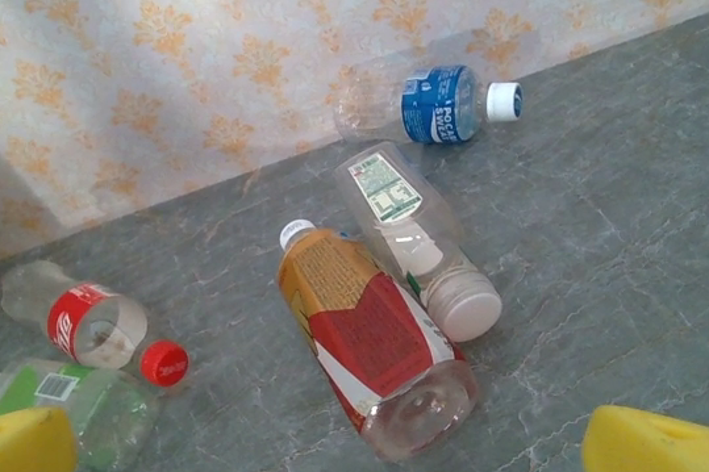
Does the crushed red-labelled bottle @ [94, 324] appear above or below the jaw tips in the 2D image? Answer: above
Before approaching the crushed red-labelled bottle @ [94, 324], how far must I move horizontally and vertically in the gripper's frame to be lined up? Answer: left 0.174 metres, down 0.153 metres
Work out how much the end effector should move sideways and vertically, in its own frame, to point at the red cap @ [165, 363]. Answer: left 0.111 metres, down 0.159 metres
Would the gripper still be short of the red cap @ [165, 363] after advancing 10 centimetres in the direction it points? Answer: yes
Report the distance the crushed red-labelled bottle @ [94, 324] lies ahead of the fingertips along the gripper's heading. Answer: 0.247 metres
